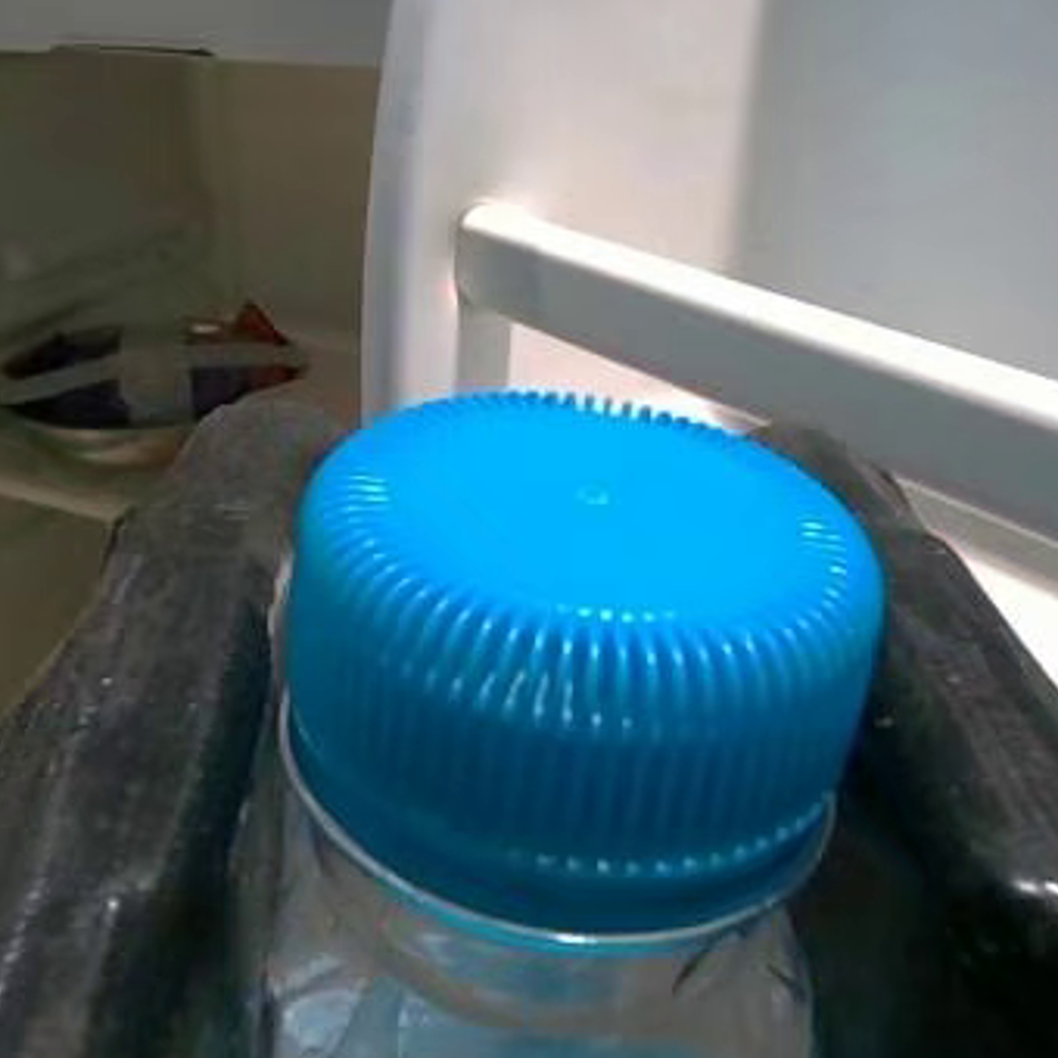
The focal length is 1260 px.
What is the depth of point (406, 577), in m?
0.062
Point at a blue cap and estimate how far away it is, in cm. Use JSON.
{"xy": [586, 630], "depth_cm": 5.8}
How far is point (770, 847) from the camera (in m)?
0.062
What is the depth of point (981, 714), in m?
0.063
